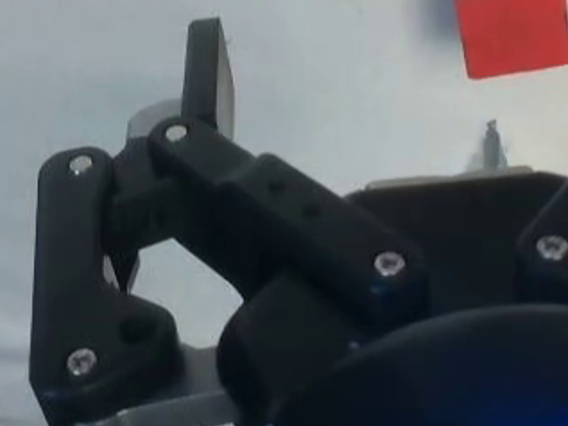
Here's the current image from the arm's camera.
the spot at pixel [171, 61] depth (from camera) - 58.6 centimetres
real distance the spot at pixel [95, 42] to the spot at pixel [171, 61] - 4.1 centimetres
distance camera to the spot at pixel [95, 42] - 58.0 centimetres
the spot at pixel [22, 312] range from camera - 74.6 centimetres
